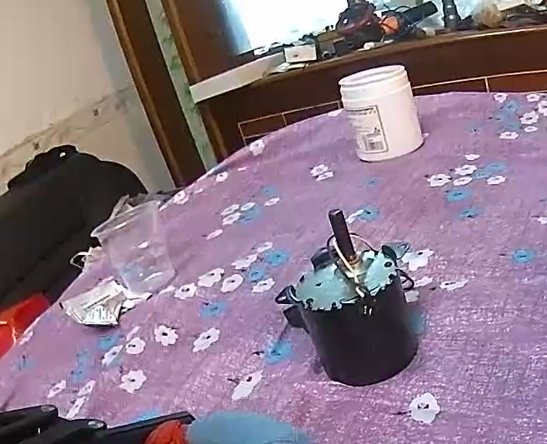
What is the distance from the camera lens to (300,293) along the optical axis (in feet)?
0.912

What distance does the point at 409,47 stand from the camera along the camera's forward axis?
47.88 inches

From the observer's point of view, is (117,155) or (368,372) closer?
(368,372)

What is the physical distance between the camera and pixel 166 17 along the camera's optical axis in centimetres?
161.8

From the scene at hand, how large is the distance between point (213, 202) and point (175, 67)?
126.0 centimetres

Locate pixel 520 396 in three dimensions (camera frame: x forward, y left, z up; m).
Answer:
(0.214, -0.117, -0.081)

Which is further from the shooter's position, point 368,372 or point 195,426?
point 368,372

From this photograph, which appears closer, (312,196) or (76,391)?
(76,391)

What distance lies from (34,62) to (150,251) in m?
1.546

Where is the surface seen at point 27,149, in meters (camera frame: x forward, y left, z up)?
(1.669, 0.875, 0.307)

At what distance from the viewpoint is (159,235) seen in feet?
1.695

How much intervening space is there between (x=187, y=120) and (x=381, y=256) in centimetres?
174.8

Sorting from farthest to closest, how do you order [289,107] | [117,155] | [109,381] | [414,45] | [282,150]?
[117,155]
[289,107]
[414,45]
[282,150]
[109,381]

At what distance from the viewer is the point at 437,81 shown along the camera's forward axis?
1232 millimetres

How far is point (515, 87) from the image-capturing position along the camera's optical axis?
1.138 metres

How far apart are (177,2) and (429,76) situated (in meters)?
0.884

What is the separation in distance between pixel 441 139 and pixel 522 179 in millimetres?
186

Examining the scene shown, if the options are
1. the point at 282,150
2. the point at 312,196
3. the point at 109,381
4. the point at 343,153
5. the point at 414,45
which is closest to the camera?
the point at 109,381

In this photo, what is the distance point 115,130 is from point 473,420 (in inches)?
77.25

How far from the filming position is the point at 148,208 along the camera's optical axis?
510 mm

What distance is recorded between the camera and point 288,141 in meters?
0.784

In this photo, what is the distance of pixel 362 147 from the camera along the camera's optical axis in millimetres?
636

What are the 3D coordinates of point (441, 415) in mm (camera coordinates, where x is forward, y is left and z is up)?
(223, -80, -92)
